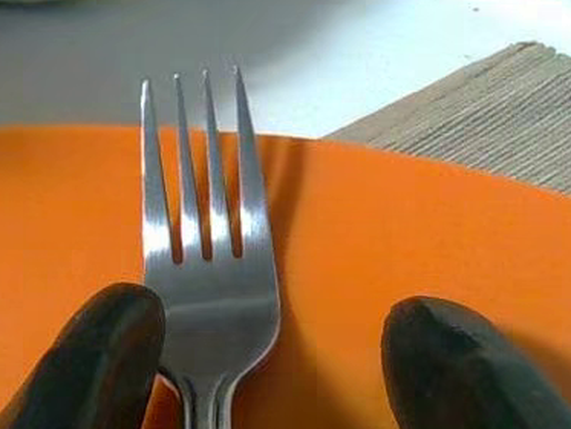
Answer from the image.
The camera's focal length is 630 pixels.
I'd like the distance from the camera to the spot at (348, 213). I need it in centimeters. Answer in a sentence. The depth of the spot at (348, 213) is 11.8 centimetres.
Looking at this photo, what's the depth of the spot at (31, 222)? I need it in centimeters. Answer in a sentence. The distance from the camera to the spot at (31, 222) comes out to 11.5 centimetres.
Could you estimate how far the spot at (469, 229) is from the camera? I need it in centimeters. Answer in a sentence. The z-distance from the camera to the spot at (469, 229) is 11.2 centimetres.
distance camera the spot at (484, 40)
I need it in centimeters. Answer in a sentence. The camera depth at the spot at (484, 40) is 17.4 centimetres.
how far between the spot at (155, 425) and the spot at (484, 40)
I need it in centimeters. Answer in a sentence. Between the spot at (155, 425) and the spot at (484, 40), the distance is 13.1 centimetres.
